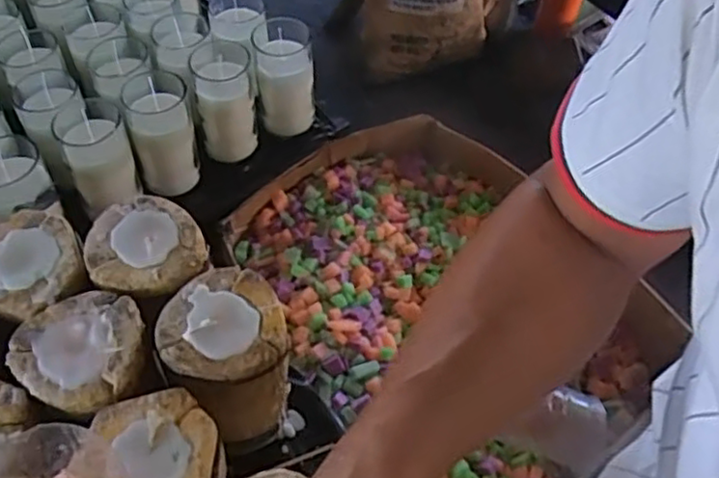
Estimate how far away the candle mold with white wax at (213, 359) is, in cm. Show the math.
Edges: (230, 266), (230, 454)
True span ≈ 15.2 cm
Apparent span = 454 − 266 = 188 px
Focal length ≈ 670 px
Distance = focal length × true span / apparent span = 670 × 15.2 / 188 = 54.2 cm
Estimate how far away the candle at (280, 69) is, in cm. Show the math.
Edges: (279, 17), (291, 138)
True span ≈ 14.5 cm
Apparent span = √((291 − 279)² + (138 − 17)²) = 122 px
Distance = focal length × true span / apparent span = 670 × 14.5 / 122 = 79.6 cm
